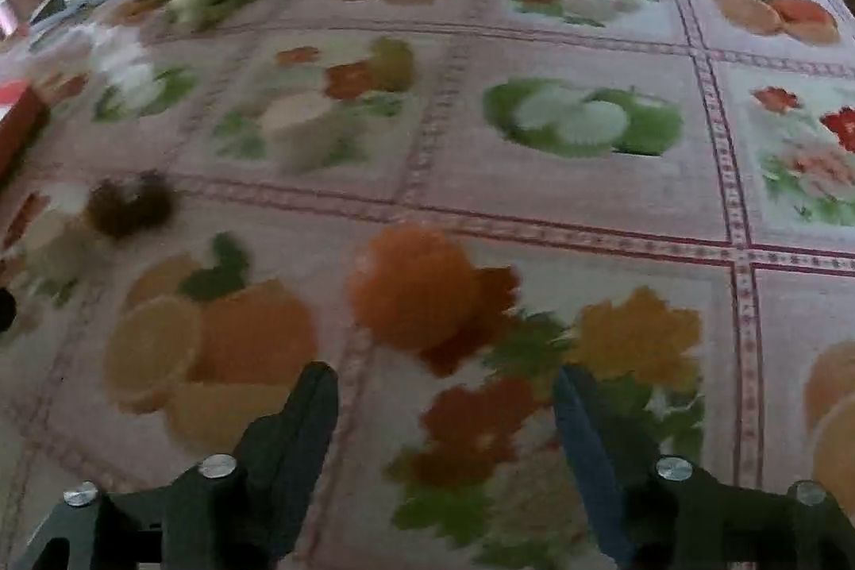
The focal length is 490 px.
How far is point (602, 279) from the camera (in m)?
0.149
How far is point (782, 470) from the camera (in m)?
0.104
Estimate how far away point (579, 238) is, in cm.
15.9
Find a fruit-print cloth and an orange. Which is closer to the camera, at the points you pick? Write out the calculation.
Fruit-print cloth: at (645, 117), depth ≈ 18.6 cm
Orange: at (411, 285), depth ≈ 12.5 cm
Depths: 12.5 < 18.6
Closer to the camera: orange
